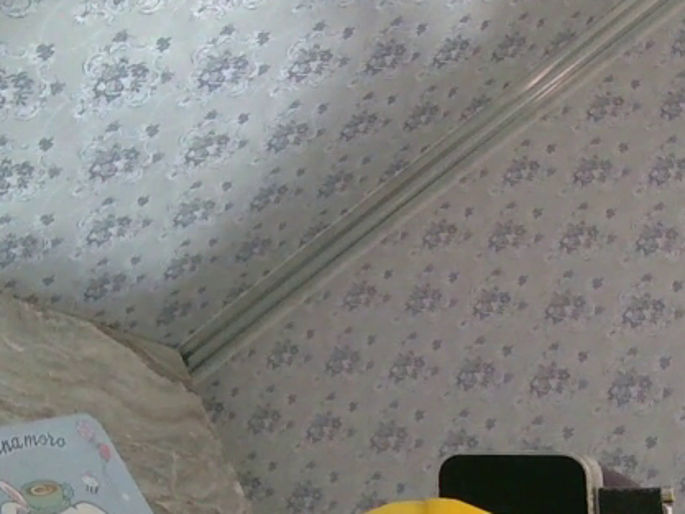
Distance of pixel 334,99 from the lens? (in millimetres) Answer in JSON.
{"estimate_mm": 689}
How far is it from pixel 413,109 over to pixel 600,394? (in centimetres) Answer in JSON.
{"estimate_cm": 38.9}
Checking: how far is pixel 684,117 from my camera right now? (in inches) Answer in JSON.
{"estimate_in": 28.8}
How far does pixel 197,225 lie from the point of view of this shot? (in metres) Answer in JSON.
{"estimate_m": 0.734}
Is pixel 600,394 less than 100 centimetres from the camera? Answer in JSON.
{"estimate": true}
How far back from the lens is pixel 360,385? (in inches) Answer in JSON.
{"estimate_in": 31.4}
